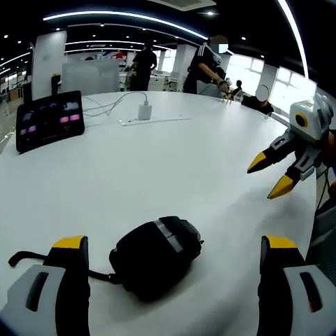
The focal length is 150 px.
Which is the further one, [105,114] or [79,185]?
[105,114]

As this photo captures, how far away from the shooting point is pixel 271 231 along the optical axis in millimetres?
212

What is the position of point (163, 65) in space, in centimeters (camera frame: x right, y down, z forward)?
(-28.9, -447.9, 537.5)

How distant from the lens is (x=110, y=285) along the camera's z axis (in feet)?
0.396

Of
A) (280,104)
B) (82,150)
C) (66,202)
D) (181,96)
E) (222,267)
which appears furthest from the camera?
(280,104)

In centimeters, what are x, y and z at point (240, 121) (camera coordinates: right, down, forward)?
(44.7, -29.5, 81.6)

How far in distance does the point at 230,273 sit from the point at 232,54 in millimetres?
6909

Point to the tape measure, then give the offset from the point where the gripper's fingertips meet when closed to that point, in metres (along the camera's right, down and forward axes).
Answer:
(158,256), offset (-0.021, 0.001, -0.023)

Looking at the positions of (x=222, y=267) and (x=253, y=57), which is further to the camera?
(x=253, y=57)

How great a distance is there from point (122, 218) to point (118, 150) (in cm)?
18.7

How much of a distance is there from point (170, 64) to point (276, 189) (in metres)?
6.677

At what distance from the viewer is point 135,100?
779 mm

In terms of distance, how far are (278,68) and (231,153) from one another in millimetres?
5606

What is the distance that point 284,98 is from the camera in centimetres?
343.3

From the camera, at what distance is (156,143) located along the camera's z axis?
0.397 m

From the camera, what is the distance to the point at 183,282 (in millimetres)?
145

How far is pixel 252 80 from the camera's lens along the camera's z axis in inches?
163.57

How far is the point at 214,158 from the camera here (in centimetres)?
38.9
